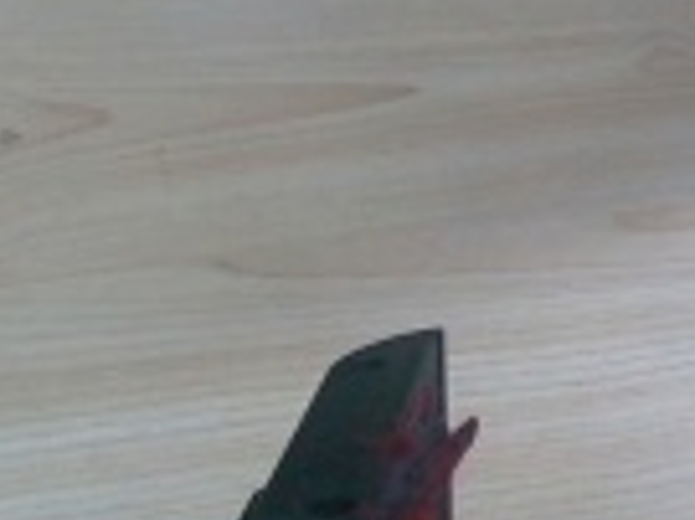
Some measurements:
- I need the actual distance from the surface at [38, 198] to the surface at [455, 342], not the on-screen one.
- 9.3 centimeters.
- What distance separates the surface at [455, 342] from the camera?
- 22.8 centimeters.
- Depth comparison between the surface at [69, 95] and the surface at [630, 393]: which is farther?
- The surface at [69, 95].
